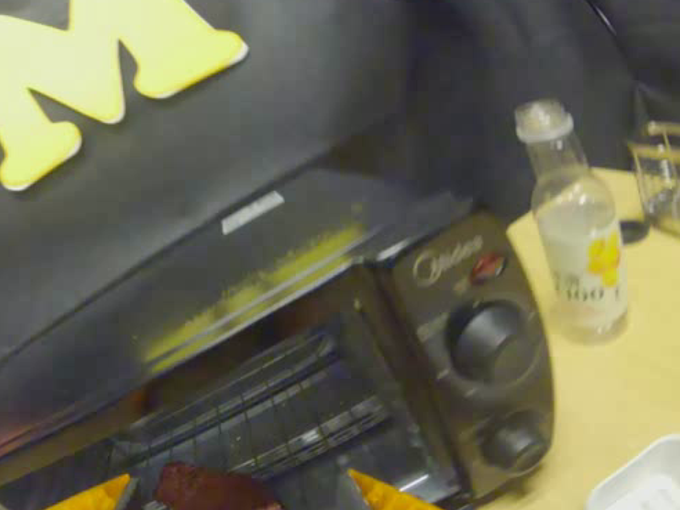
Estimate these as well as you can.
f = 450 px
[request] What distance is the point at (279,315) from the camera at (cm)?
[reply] Maybe 14.7 centimeters.
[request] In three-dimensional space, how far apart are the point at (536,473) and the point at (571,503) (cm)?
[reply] I get 3.5 centimeters.
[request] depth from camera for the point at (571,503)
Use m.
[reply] 0.187 meters or so.
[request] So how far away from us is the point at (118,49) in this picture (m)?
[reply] Depth: 0.443 meters.
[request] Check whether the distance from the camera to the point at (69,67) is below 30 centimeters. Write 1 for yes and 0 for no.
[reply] 0
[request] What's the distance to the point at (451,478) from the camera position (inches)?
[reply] Close to 8.0 inches.
